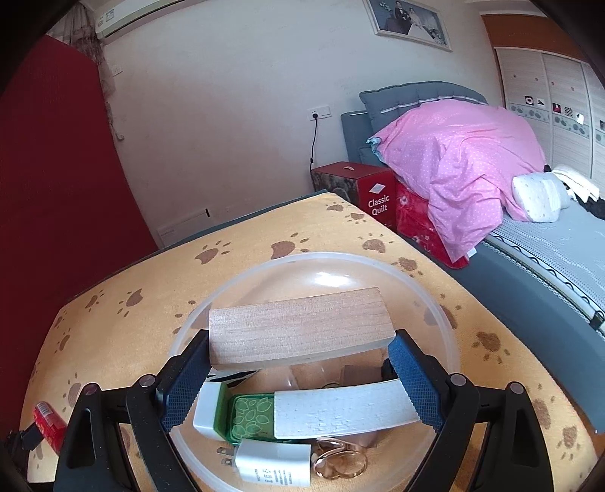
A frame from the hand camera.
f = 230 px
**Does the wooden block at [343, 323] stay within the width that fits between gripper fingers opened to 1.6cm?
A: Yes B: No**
B

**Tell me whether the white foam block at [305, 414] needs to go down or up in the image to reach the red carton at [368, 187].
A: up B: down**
A

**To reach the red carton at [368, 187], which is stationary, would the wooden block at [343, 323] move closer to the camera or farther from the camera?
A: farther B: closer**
A

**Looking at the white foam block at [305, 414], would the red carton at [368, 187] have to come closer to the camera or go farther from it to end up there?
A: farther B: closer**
B

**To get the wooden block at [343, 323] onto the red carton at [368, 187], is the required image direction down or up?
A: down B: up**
B

